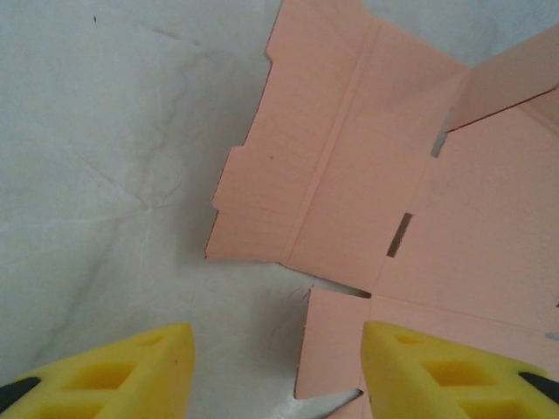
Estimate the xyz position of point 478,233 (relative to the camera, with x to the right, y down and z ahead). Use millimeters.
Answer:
(97, 11, 162)

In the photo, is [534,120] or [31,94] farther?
[534,120]

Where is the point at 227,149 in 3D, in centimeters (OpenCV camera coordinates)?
(-1.8, -2.4, 13.4)

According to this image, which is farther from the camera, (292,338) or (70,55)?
(292,338)

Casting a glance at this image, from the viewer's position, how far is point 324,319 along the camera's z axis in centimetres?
12.4

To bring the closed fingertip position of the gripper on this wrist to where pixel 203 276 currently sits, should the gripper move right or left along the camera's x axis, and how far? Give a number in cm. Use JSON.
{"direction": "left", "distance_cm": 2.6}

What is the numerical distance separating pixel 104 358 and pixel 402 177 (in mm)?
117

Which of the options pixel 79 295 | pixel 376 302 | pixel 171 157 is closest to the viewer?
pixel 79 295

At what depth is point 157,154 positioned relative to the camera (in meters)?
0.120

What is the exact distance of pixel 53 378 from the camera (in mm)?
63

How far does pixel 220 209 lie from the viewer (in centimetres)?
10.7

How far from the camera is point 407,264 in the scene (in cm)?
14.9

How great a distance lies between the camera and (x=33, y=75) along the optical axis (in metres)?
0.106

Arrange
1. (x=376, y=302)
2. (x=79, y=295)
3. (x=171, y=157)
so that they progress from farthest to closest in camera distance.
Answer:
(x=376, y=302) > (x=171, y=157) > (x=79, y=295)

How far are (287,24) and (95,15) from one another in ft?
0.228

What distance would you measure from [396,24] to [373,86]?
0.388 feet

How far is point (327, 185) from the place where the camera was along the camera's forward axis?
4.96 inches

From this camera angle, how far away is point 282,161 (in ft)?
0.376

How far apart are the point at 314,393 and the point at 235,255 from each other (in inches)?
2.20

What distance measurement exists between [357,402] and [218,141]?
0.121m

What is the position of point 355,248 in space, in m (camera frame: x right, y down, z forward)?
(0.033, 0.015, 0.137)

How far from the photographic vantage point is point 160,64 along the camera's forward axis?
0.127 metres

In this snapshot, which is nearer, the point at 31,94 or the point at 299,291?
the point at 31,94

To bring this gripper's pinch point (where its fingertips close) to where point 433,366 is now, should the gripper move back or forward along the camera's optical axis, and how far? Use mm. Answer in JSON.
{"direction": "back", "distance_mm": 23}

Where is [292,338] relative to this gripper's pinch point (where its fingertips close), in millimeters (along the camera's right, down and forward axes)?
(6, 14, 40)

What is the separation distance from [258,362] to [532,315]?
0.172 meters

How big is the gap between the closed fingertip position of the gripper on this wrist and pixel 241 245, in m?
0.035
